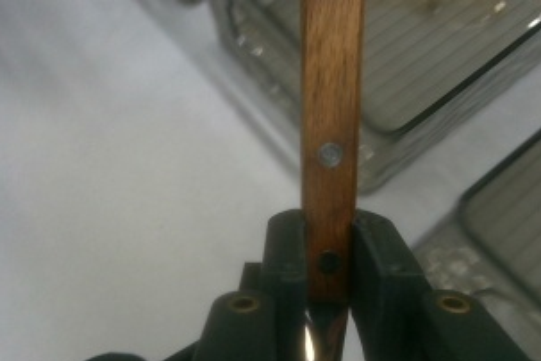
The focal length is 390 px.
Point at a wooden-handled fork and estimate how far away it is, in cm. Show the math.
Location: (329, 134)
Endpoints: (304, 214), (354, 214)
Span in the image = 354 - 304 = 50 px
Physical span: about 1.1 cm
Depth = focal length * physical span / span in the image = 390 * 1.1 / 50 = 8.6 cm
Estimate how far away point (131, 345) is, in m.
0.207
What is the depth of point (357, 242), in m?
0.084
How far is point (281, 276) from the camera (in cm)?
7.0
